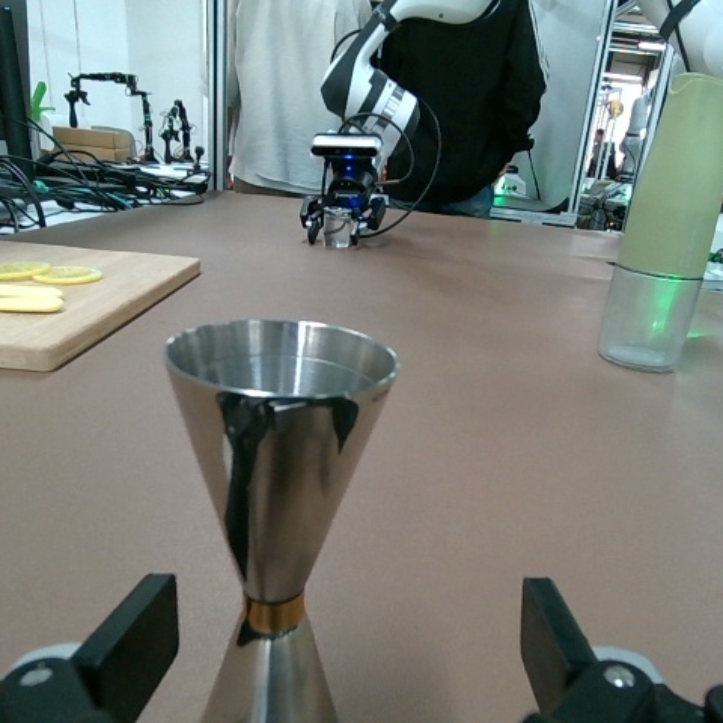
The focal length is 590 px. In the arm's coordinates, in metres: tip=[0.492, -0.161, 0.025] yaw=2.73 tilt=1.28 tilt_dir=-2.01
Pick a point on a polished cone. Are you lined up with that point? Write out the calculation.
Polished cone: pixel (280, 451)
Spot straight below the gripper: (353, 588)
Offset right in the image ≈ -0.014 m
Offset up in the image ≈ -0.038 m (as if seen from straight overhead; perspective puts the point's pixel above the landing spot)
Image right, in the arm's axes = (cos(yaw), sin(yaw)) = (cos(2.73), sin(2.73)) = (-0.916, 0.400)
Image up, in the arm's axes = (-sin(yaw), cos(yaw)) = (-0.400, -0.916)
Move = offset right · image right + offset up · image up = -0.014 · (-0.916, 0.400) + (-0.038) · (-0.400, -0.916) = (0.028, 0.029) m
Target = tip + move = (0.492, -0.161) + (0.028, 0.029) = (0.520, -0.132) m
Length of the move = √(0.028² + 0.029²) = 0.040 m
Lined up (within 0.02 m)? 0.040 ≥ 0.02, so no
